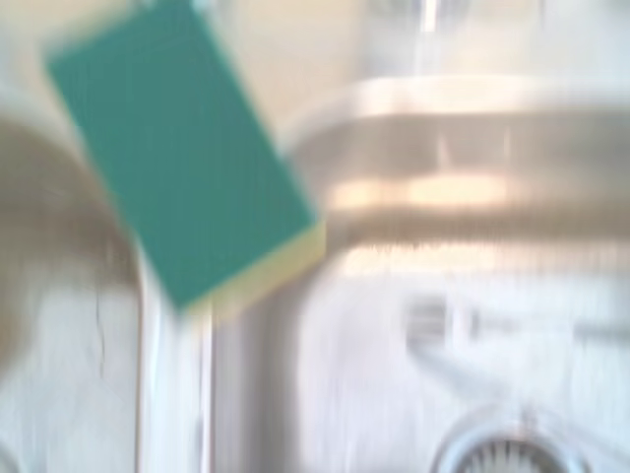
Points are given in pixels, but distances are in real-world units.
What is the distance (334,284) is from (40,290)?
20.9cm

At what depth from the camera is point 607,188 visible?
1.474 feet

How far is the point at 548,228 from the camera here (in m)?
0.44

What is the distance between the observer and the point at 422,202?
0.44 meters

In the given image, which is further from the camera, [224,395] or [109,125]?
[224,395]

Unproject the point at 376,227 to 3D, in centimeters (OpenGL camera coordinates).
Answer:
(4.0, 1.0, -43.8)

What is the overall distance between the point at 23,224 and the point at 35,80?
11.0cm

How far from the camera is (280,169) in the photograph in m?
0.23

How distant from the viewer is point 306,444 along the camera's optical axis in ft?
1.37

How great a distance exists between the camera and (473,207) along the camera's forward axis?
443 mm

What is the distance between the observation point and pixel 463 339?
432 mm

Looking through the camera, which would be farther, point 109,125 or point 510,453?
point 510,453

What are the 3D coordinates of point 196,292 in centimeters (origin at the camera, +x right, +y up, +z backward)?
(-4.7, -1.9, -21.8)

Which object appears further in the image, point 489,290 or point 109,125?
point 489,290

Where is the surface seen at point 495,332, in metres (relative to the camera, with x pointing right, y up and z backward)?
(0.126, -0.068, -0.433)

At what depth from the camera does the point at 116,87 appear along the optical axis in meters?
0.22

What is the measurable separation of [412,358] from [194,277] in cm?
24.8

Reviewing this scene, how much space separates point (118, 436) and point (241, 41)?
30.2cm

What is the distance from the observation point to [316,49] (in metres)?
0.46

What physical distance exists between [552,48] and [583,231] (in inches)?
5.74

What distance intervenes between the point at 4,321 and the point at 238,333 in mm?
164
